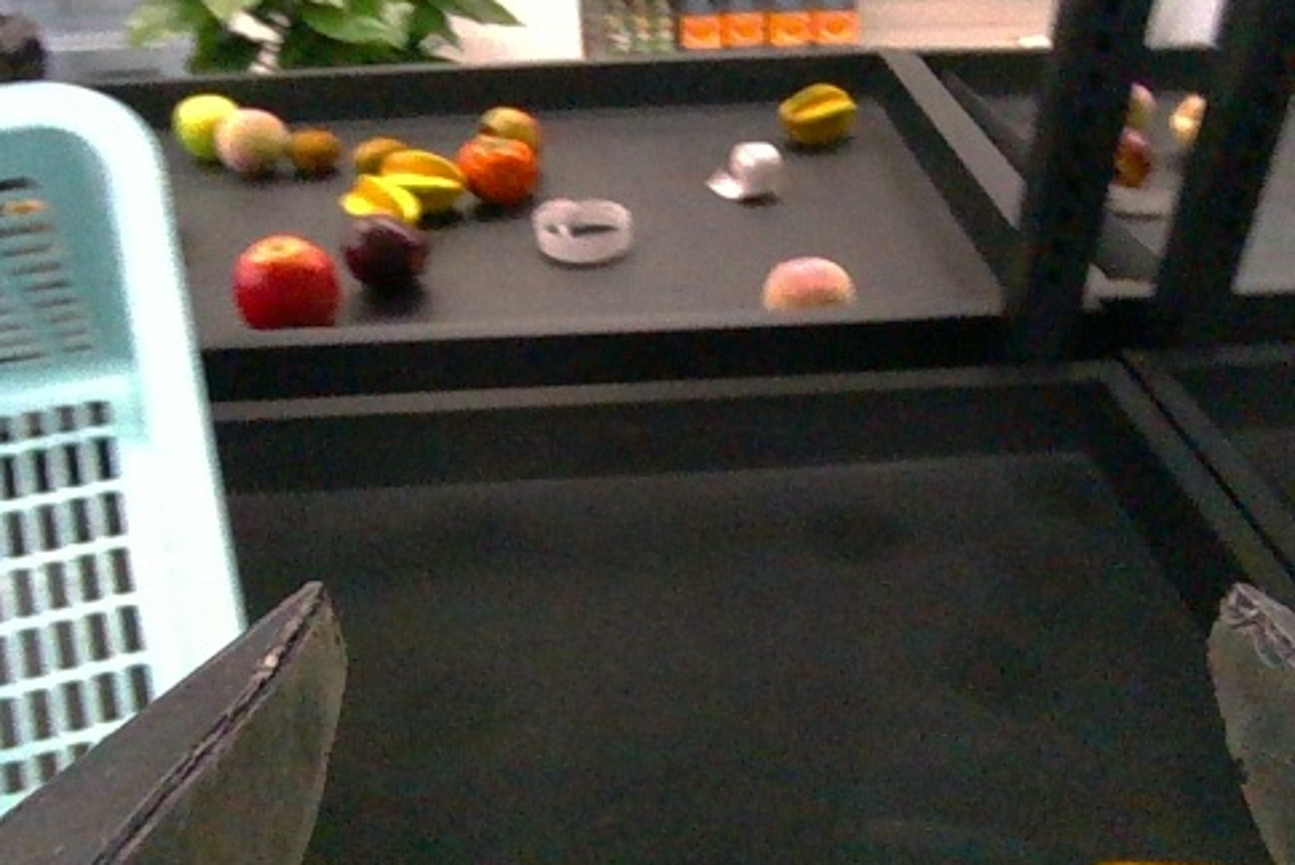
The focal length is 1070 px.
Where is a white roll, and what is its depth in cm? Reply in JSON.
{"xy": [581, 231], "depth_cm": 114.8}
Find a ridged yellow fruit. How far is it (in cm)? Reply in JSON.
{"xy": [820, 113], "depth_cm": 133.5}
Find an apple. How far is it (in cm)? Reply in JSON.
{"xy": [284, 279], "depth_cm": 98.3}
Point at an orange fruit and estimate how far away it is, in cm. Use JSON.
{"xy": [496, 167], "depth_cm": 121.3}
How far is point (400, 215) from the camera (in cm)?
115.6
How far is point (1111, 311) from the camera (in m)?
0.860
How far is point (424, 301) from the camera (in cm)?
104.3
